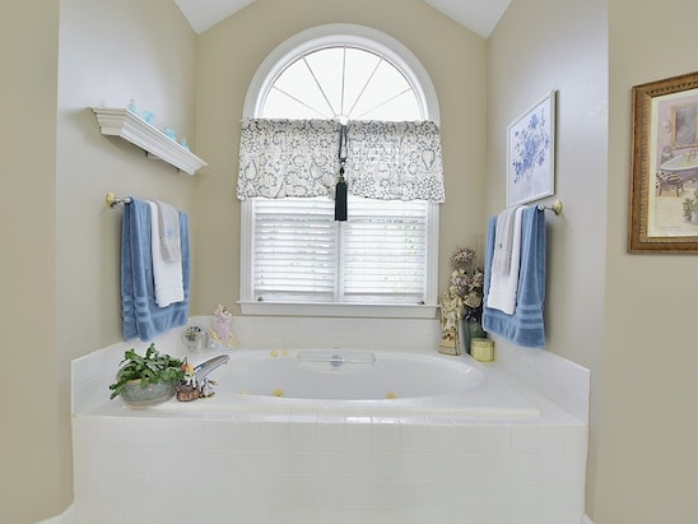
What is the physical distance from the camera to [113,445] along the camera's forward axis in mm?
1422

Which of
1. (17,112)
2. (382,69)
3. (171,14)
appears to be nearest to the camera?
(17,112)

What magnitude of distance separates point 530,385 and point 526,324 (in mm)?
375

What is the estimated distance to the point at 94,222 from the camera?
1.52m

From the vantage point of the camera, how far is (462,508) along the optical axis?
1422 millimetres

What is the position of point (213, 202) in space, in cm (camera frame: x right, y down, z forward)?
(-95, -42, 247)

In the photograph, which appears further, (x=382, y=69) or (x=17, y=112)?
(x=382, y=69)

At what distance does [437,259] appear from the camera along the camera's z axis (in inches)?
98.2

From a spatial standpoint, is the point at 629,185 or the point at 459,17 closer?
the point at 629,185

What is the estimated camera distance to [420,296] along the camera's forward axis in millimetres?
2538

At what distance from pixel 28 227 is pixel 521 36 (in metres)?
2.53

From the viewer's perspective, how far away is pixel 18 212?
4.32ft

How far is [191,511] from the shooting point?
143 centimetres

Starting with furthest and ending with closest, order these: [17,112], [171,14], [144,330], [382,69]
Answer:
[382,69]
[171,14]
[144,330]
[17,112]

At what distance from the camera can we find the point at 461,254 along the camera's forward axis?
2.43m

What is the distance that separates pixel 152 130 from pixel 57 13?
19.3 inches

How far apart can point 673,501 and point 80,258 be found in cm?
247

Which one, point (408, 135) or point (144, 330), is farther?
point (408, 135)

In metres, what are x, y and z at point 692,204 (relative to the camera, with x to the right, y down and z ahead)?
(1.22, -0.20, 1.28)

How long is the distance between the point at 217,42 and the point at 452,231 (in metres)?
2.10

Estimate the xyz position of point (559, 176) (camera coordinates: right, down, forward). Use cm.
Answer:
(96, -39, 163)

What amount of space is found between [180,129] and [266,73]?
714 millimetres

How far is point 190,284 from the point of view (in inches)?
91.8
